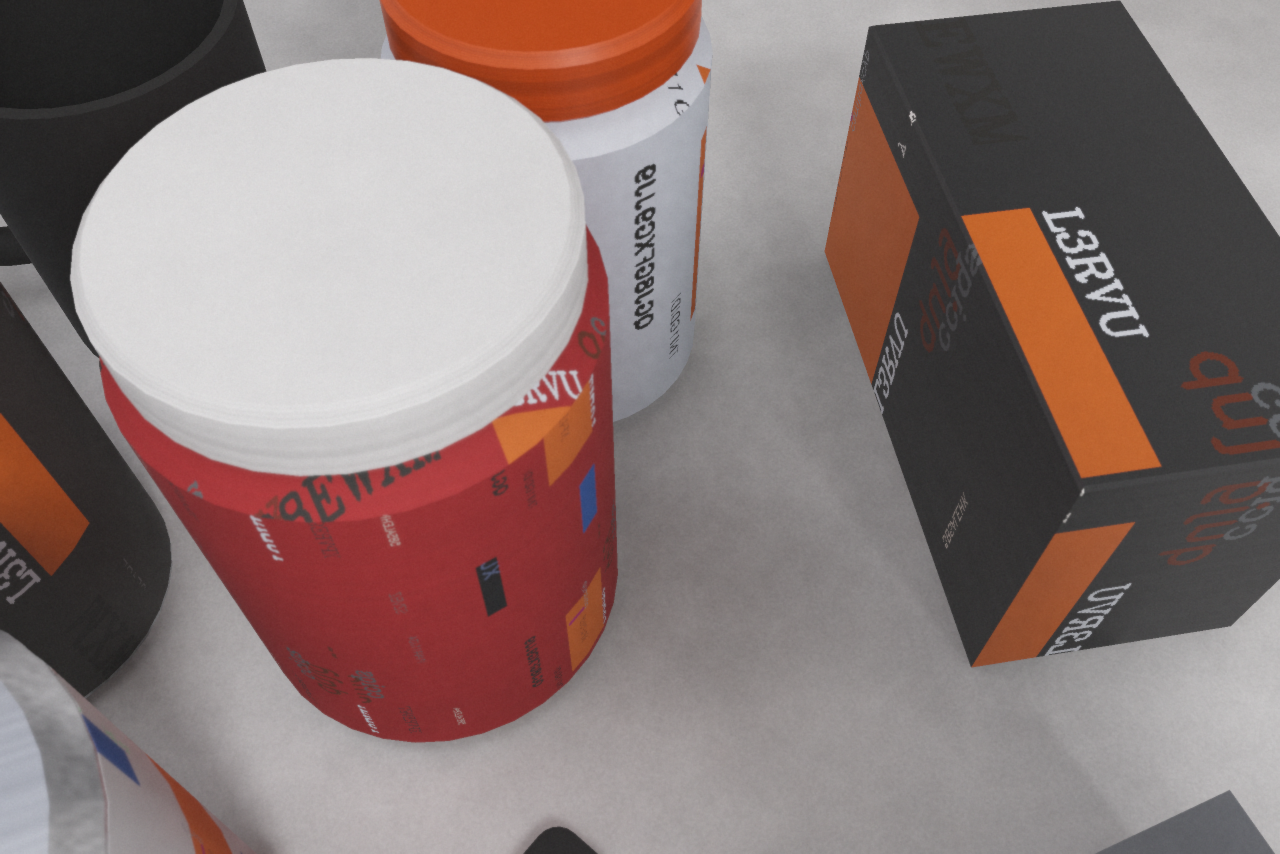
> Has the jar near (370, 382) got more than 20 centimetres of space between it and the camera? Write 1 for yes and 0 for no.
0
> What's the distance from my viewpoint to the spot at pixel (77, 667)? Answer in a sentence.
It's about 22.4 centimetres away.
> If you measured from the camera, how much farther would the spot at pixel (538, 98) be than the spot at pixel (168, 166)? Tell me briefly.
2.8 centimetres behind.
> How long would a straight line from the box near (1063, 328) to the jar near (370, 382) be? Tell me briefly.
Estimated: 12.5 centimetres.
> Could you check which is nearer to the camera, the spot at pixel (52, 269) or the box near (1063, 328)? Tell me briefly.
Should be the box near (1063, 328).
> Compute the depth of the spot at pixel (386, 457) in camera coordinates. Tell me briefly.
Close to 14.7 centimetres.
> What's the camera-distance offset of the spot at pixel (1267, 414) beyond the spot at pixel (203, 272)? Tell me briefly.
Approximately 3.8 centimetres.
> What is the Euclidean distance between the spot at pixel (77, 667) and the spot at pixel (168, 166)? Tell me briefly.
Around 11.5 centimetres, point to point.
